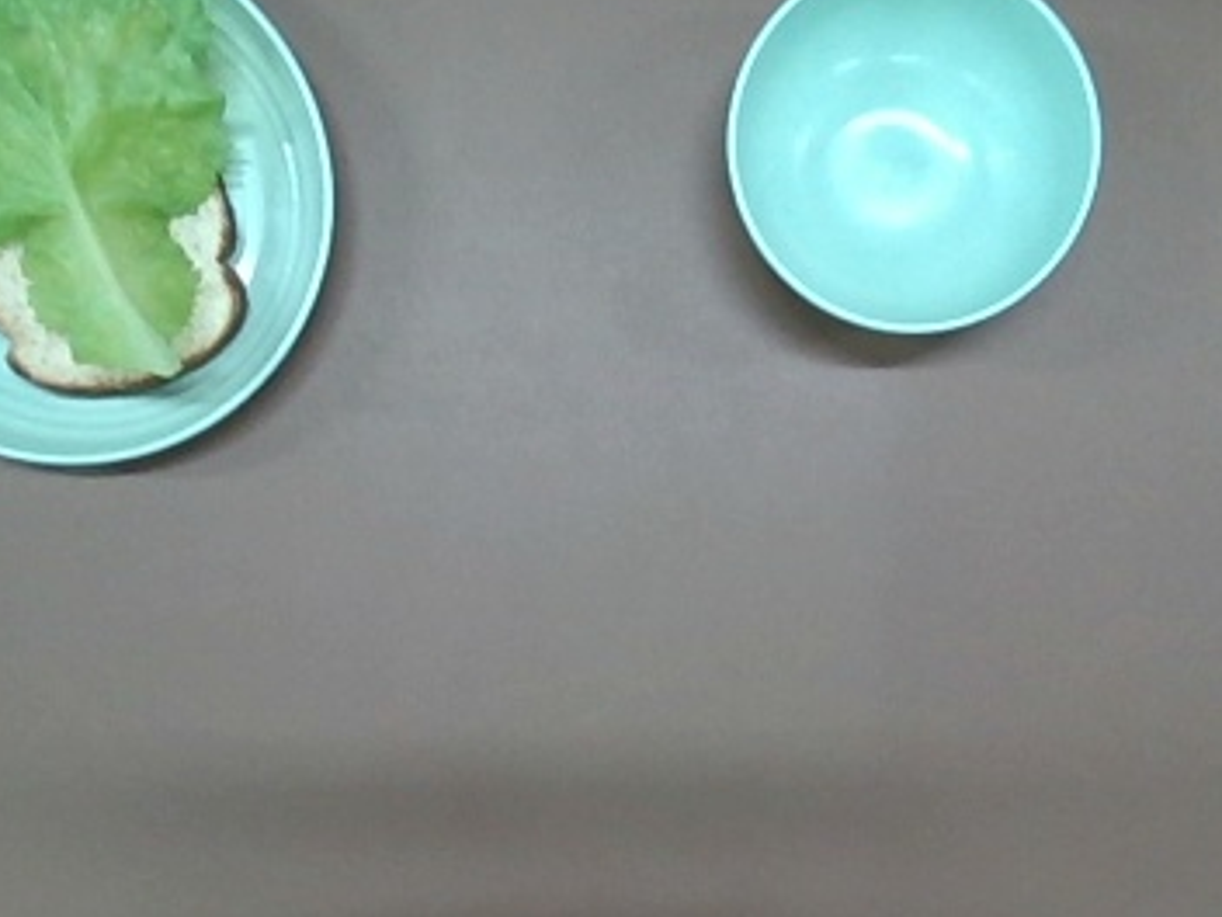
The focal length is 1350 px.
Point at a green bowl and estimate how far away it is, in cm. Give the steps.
Pixel: (911, 105)
Edge pixels: (727, 140), (1098, 140)
Apparent size = 1098 − 727 = 371 px
Real size ≈ 13.6 cm
Distance from the camera = focal length × real size / apparent size = 1350 × 13.6 / 371 = 49.5 cm
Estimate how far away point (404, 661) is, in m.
0.543
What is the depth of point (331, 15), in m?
0.516
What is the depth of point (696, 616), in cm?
54.7
